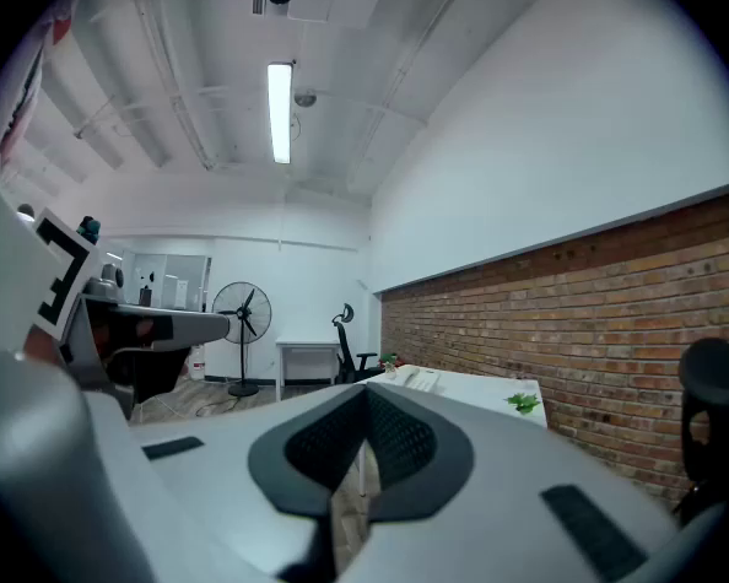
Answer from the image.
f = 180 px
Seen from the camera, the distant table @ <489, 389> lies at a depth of 2.2 ft.
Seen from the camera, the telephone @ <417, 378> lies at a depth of 2.5 ft.
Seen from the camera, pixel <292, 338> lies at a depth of 7.6 ft.
